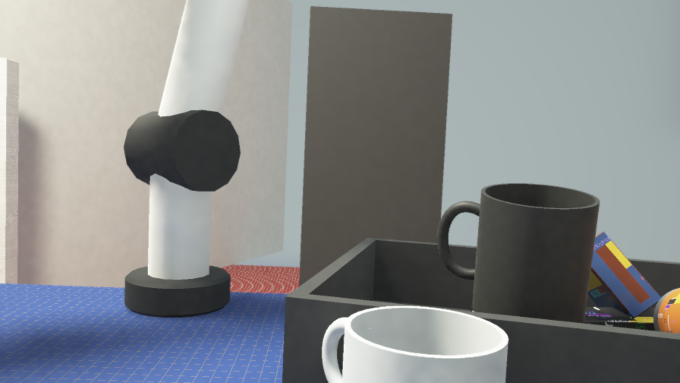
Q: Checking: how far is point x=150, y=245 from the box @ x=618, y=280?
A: 461 mm
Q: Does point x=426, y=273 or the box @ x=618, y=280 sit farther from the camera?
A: Point x=426, y=273
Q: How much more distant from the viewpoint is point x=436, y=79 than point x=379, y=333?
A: 1841 mm
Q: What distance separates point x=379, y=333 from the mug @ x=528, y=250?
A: 145 mm
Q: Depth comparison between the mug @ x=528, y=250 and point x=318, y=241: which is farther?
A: Point x=318, y=241
